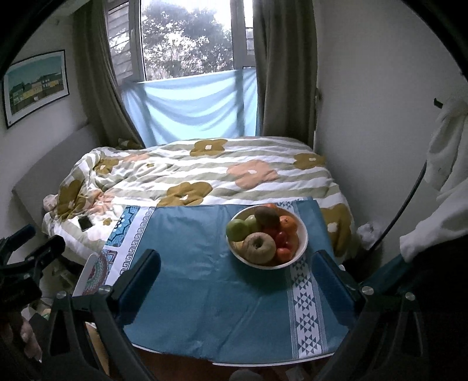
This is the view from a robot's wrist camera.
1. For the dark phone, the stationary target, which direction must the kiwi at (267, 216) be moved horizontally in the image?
left
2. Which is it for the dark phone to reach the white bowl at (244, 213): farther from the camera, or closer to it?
closer
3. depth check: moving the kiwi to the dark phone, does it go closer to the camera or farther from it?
farther
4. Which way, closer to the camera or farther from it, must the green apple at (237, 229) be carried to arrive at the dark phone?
farther
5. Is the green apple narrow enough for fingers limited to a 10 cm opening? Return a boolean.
true
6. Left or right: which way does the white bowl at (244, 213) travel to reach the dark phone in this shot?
left
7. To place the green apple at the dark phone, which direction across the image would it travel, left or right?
left
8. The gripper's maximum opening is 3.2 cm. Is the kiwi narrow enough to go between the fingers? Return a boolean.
false
